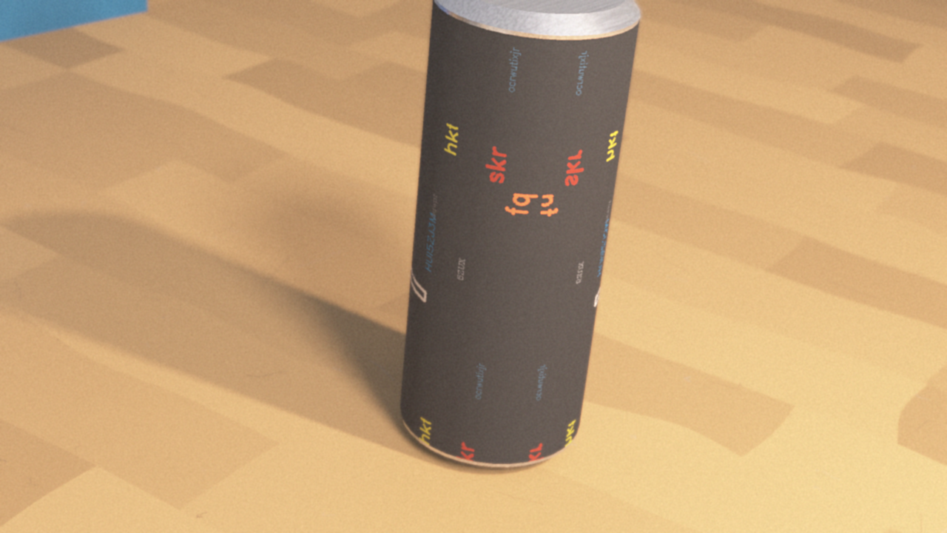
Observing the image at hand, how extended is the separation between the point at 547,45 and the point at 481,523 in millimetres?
129

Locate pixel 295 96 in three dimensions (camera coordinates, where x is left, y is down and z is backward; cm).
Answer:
(7.9, -7.5, -64.8)

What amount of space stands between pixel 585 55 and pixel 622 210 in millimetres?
224

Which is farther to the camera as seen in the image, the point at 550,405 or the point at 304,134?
the point at 304,134

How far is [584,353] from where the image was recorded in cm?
40.6

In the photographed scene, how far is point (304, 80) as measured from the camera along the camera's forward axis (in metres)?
0.667

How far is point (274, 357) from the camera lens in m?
0.455

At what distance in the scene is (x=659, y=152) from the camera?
630mm

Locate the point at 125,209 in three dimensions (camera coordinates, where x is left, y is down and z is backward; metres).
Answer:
(0.128, -0.021, -0.535)

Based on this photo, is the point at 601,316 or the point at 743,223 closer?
the point at 601,316

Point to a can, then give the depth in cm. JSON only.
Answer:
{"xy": [513, 222], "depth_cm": 37.2}

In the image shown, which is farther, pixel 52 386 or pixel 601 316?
pixel 601 316

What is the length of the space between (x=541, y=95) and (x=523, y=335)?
0.068 m

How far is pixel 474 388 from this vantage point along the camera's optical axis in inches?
15.58

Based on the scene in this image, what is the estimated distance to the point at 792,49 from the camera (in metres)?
0.770

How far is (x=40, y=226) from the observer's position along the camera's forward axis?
0.518 meters

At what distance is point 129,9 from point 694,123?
0.932 feet

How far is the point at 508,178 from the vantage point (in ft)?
1.201
